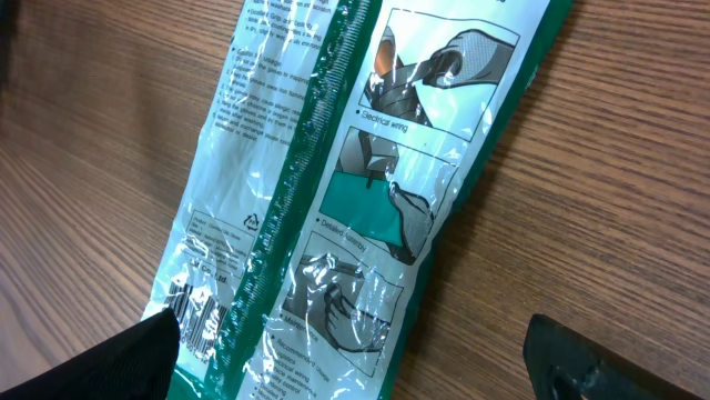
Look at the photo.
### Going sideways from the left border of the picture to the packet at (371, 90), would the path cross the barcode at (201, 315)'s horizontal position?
yes

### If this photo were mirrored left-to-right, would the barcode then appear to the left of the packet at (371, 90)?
no

